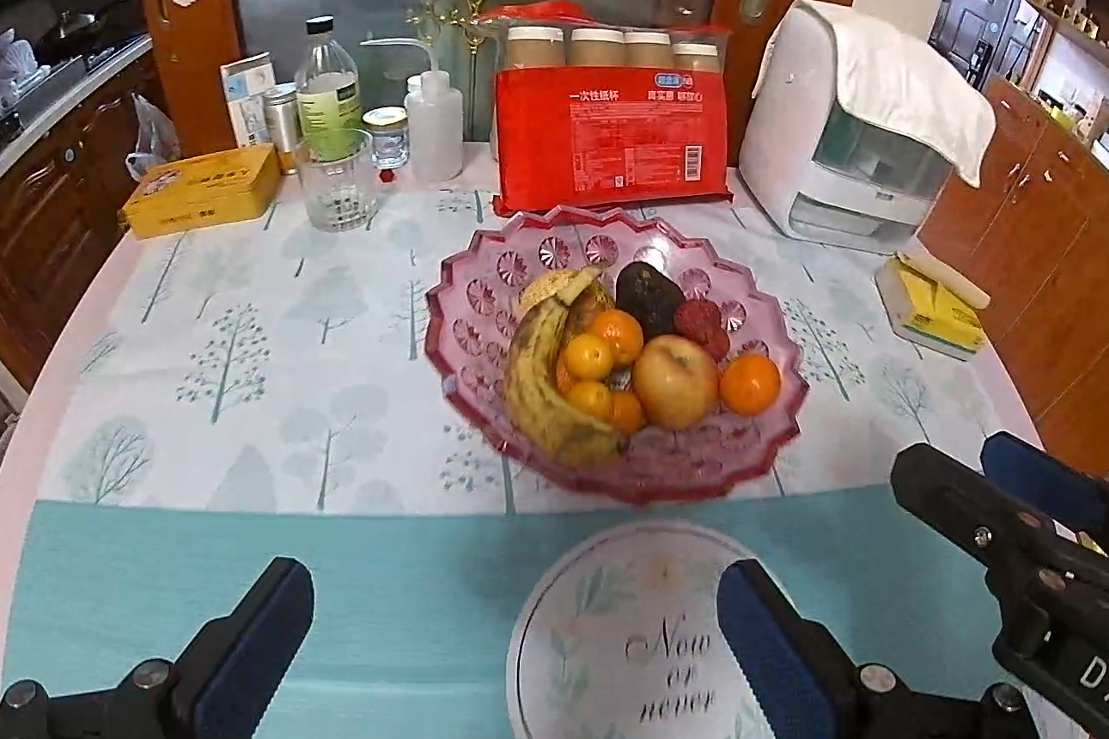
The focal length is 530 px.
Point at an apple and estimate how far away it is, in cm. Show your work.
Pixel: (672, 375)
Endpoints: (653, 338), (697, 421)
Span in pixels = sqrt((697 - 653)^2 + (421 - 338)^2) = 94 px
Real span ≈ 6.5 cm
Depth = focal length * real span / span in pixels = 530 * 6.5 / 94 = 36.6 cm
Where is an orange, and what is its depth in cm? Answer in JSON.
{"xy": [748, 386], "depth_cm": 32.7}
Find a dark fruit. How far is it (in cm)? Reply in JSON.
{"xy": [648, 293], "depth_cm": 36.4}
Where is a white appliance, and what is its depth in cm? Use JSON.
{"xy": [829, 176], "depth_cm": 45.6}
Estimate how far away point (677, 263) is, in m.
0.43
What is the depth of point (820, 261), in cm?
53.6
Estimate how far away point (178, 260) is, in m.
0.47
